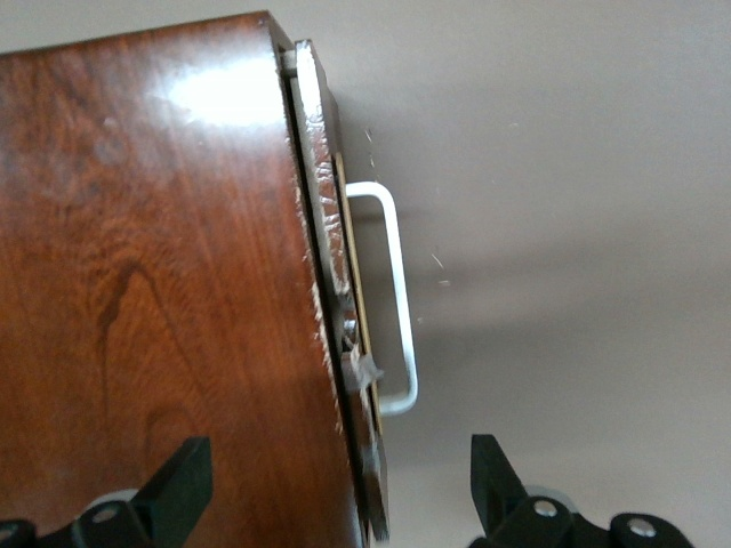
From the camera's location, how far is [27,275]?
24.9 cm

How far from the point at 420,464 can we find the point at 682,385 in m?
0.302

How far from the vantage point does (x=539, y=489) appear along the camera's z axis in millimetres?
516

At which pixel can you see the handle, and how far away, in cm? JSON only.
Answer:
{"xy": [401, 297], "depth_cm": 46.5}

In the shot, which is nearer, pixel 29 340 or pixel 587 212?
pixel 29 340

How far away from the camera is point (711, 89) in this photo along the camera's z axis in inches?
16.03

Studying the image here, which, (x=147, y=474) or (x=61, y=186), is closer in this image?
(x=61, y=186)

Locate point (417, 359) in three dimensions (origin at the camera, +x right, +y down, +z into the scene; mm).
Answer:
(53, 87, 482)

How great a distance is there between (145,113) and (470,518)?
0.539 meters

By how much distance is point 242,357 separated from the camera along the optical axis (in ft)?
0.849

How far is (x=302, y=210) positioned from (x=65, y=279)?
0.142 metres

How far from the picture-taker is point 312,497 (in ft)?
0.923

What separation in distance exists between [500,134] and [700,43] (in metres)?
0.190

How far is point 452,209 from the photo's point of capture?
441mm

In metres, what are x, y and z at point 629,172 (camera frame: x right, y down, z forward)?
(0.254, -0.103, 0.427)

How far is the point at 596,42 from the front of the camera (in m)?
0.400

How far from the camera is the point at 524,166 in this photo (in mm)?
429

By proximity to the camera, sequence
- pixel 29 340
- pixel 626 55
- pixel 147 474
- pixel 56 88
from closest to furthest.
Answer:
pixel 56 88 → pixel 29 340 → pixel 147 474 → pixel 626 55
